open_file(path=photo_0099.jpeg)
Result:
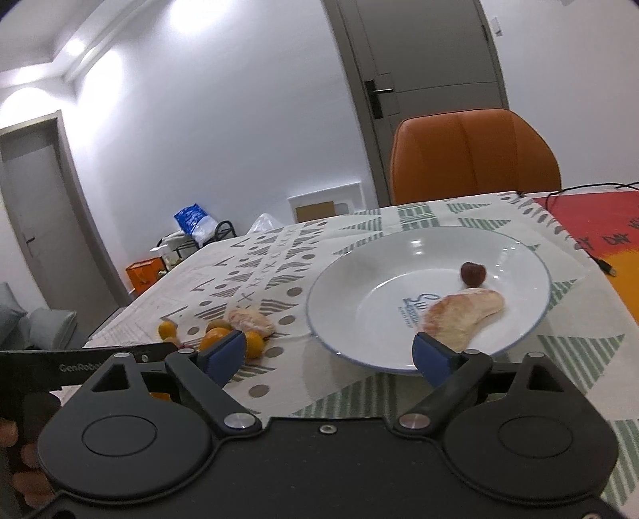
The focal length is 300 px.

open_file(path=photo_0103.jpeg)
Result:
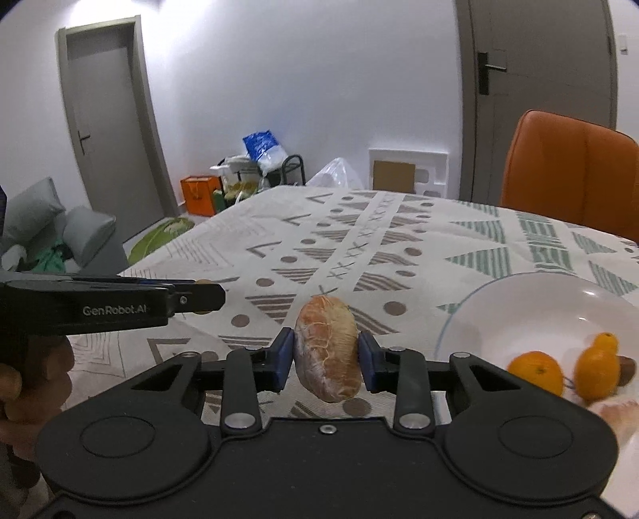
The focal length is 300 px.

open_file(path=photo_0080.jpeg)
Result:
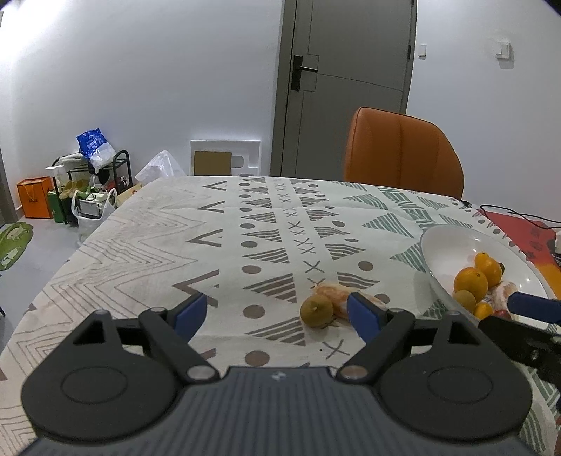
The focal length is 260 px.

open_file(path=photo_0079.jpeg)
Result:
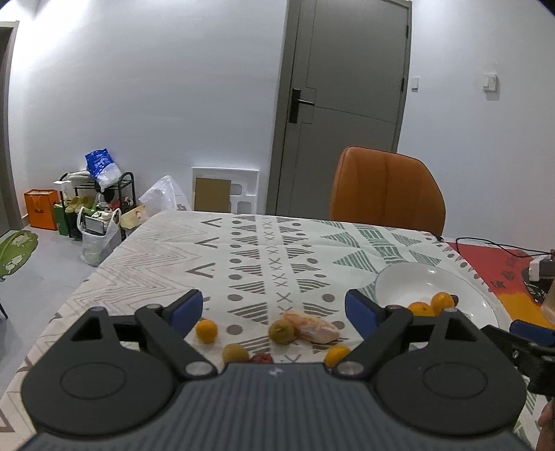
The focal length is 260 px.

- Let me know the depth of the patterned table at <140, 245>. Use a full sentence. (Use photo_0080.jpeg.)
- The patterned table at <140, 245> sits 28.0 cm from the camera.
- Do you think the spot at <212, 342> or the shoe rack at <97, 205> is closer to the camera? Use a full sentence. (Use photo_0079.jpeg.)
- Comparing the spot at <212, 342> and the shoe rack at <97, 205>, the smaller distance from the camera belongs to the spot at <212, 342>.
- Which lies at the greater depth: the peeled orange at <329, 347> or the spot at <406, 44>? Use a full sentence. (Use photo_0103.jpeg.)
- Between the peeled orange at <329, 347> and the spot at <406, 44>, the greater distance from the camera belongs to the spot at <406, 44>.
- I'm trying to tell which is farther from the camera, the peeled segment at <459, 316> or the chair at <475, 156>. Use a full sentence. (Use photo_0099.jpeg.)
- From the camera's viewpoint, the farther of the peeled segment at <459, 316> and the chair at <475, 156> is the chair.
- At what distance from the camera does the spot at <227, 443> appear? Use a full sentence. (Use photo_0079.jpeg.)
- The camera sees the spot at <227, 443> at a depth of 3.6 cm.
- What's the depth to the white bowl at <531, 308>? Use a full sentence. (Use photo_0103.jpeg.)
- The image puts the white bowl at <531, 308> at a depth of 19.1 cm.
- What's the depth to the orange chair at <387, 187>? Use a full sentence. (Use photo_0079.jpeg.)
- The distance from the camera to the orange chair at <387, 187> is 84.0 cm.
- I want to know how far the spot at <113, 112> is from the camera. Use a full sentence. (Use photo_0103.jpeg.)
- Along the camera's viewing axis, the spot at <113, 112> is 179.9 cm out.
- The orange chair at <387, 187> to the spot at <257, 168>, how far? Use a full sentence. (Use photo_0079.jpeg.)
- As the crow flies, the orange chair at <387, 187> to the spot at <257, 168> is 104.9 cm.
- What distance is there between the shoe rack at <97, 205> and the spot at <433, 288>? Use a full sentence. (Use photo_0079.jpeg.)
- As the crow flies, the shoe rack at <97, 205> to the spot at <433, 288> is 190.2 cm.
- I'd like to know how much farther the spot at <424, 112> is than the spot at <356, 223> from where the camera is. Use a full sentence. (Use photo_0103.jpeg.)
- Depth-wise, the spot at <424, 112> exceeds the spot at <356, 223> by 99.7 cm.
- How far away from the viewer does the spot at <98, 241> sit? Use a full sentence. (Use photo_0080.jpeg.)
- Seen from the camera, the spot at <98, 241> lies at a depth of 27.7 cm.
